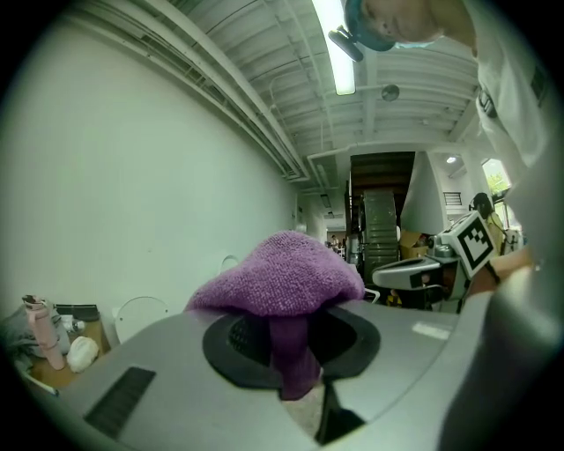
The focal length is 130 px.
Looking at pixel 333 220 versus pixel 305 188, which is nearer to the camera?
pixel 305 188

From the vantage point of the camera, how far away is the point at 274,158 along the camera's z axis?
209.3 centimetres

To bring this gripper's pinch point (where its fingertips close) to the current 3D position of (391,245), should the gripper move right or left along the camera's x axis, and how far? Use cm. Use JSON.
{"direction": "right", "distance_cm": 161.9}

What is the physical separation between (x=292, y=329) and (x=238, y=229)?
159.2 cm

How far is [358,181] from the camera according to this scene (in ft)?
8.227

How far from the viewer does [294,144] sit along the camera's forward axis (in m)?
2.164

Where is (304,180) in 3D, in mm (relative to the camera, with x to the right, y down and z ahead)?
(496, -941, 2797)

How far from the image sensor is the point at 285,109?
59.83 inches

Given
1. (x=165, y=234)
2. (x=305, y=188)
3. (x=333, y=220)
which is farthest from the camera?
(x=333, y=220)

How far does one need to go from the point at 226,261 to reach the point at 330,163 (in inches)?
97.50

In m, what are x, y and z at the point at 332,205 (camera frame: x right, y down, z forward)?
(1.827, -0.636, 4.582)

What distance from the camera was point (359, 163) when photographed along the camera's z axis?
224.1cm

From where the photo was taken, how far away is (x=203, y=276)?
3.635 ft

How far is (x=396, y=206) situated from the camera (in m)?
2.723

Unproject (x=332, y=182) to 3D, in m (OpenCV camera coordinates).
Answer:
(1.285, -1.025, 3.164)

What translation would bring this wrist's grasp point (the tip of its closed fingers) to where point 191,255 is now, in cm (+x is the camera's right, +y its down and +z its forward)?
(-79.5, 23.2, 91.5)

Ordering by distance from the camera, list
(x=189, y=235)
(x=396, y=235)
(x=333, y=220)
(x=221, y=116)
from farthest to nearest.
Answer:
(x=333, y=220) > (x=396, y=235) > (x=221, y=116) > (x=189, y=235)

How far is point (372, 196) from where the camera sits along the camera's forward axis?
184.6cm

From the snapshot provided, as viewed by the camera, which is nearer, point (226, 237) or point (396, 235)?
point (226, 237)

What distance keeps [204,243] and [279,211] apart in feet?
5.366

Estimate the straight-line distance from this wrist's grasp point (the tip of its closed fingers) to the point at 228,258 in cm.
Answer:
139.0

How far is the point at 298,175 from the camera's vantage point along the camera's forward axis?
269.8 centimetres

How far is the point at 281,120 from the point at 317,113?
0.528 metres

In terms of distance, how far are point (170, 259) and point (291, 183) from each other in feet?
9.293

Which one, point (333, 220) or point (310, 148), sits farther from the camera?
point (333, 220)

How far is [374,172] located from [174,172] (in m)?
3.050

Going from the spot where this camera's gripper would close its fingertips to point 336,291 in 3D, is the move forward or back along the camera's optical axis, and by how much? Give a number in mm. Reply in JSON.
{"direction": "back", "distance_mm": 38}
